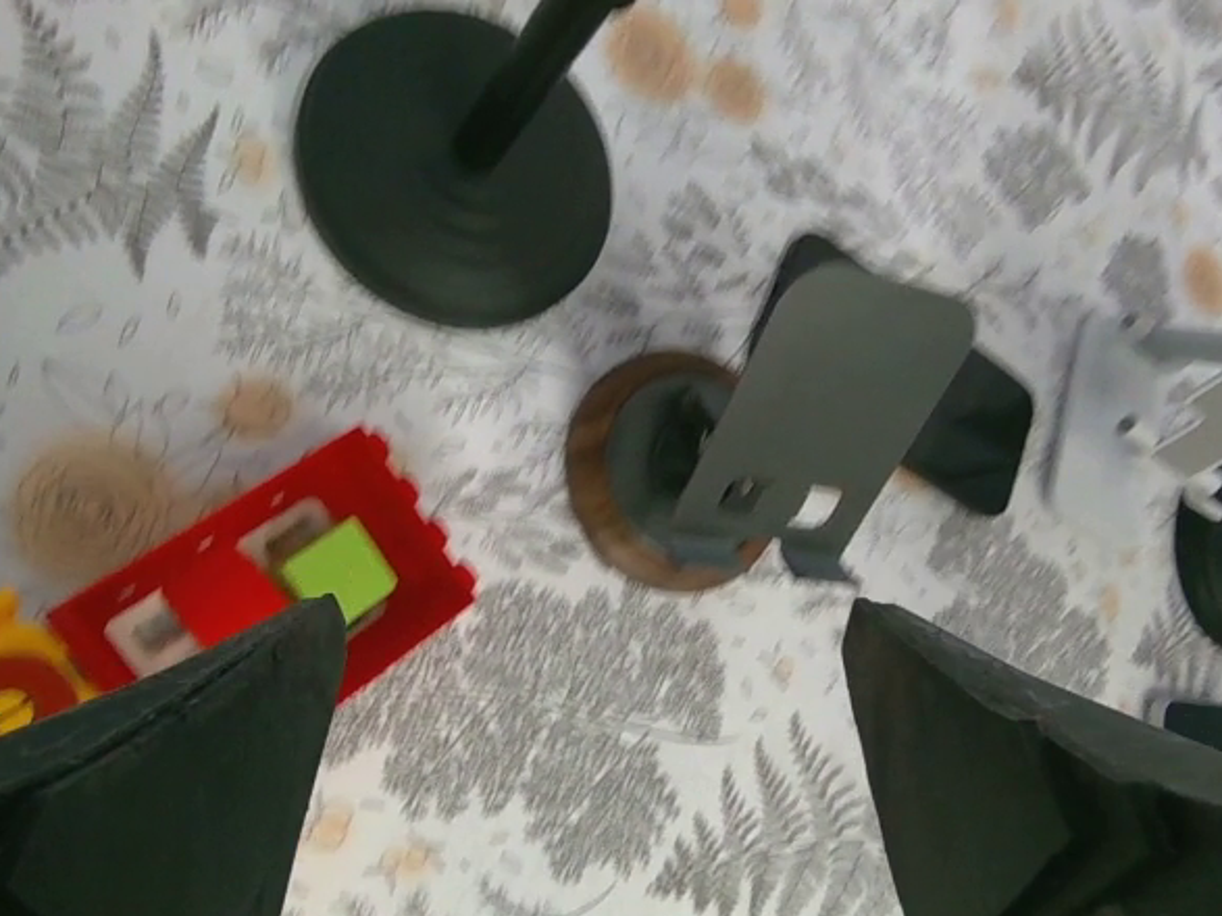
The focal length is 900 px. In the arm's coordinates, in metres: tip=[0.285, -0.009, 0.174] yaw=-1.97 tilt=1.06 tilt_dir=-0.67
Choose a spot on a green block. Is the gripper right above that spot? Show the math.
Green block: at (340, 567)
Spot straight below the gripper: (405, 620)
Gap right in the picture: about -0.021 m
Gap up in the picture: about 0.015 m
Picture right, in the arm's axes = (cos(yaw), sin(yaw)) = (cos(-1.97), sin(-1.97)) = (-0.389, -0.921)
Picture up, in the arm's axes = (-sin(yaw), cos(yaw)) = (0.921, -0.389)
Move = gap right * picture right + gap up * picture up = -0.021 * (-0.389, -0.921) + 0.015 * (0.921, -0.389) = (0.022, 0.014) m
Goal = tip + move = (0.285, -0.009) + (0.022, 0.014) = (0.307, 0.005) m
Distance to move = sqrt(0.022^2 + 0.014^2) = 0.026 m
Lined up (within 0.02 m)? 0.026 >= 0.02, so no
